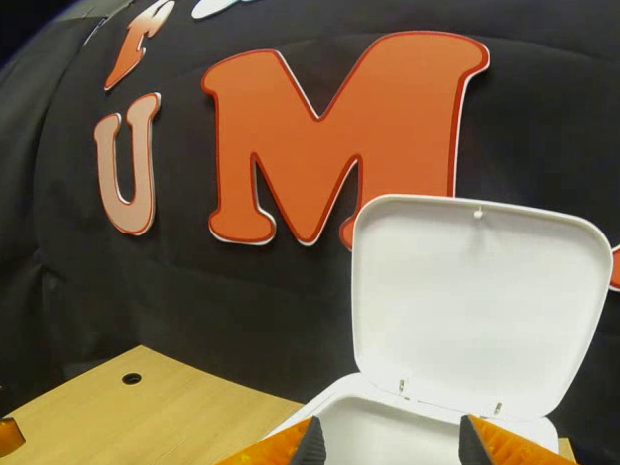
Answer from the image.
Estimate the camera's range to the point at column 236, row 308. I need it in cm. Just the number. 51.3
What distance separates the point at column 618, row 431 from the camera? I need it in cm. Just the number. 23.3
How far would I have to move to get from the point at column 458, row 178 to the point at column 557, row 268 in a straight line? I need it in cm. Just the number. 16.7
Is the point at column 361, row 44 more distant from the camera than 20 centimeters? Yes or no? yes
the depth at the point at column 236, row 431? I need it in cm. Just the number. 48.9
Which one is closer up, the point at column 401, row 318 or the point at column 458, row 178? point at column 401, row 318
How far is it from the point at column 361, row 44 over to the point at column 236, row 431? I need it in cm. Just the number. 70.3
